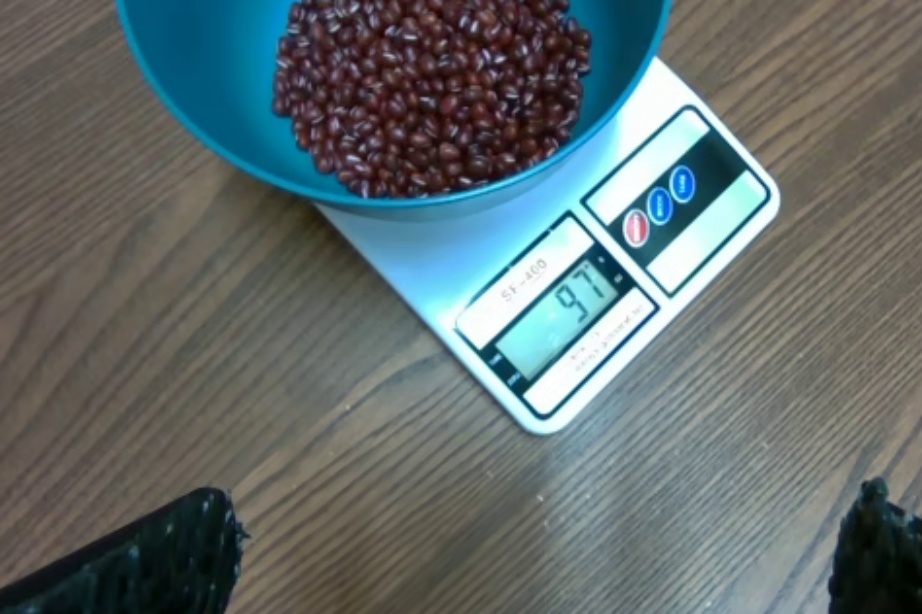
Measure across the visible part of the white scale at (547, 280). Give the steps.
Real size ≈ 15.1 cm
Edge pixels: (432, 327), (689, 90)
Size in pixels = √((689 − 432)² + (327 − 90)²) = 350 px
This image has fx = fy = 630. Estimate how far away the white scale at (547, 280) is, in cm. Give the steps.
Depth = focal length × real size / size in pixels = 630 × 15.1 / 350 = 27.2 cm
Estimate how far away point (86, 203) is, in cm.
26.9
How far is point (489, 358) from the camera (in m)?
0.251
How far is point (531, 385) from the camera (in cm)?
25.2
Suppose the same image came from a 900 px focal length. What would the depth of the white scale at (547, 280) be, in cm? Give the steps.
Depth = focal length × real size / size in pixels = 900 × 15.1 / 350 = 38.8 cm
